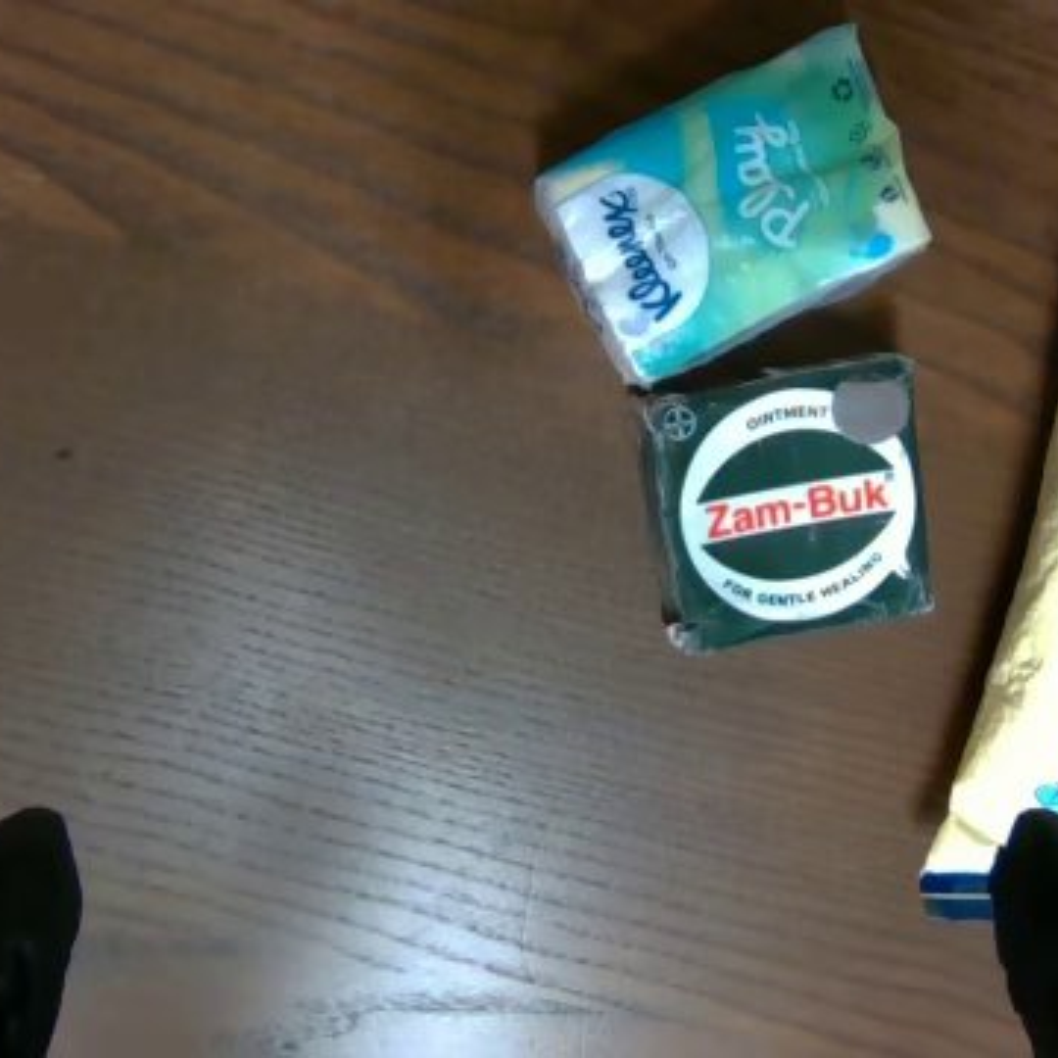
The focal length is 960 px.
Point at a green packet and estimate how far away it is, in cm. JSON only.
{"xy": [733, 210], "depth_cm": 20.3}
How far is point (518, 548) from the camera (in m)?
0.25
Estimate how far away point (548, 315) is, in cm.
23.8
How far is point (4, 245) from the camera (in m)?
0.23
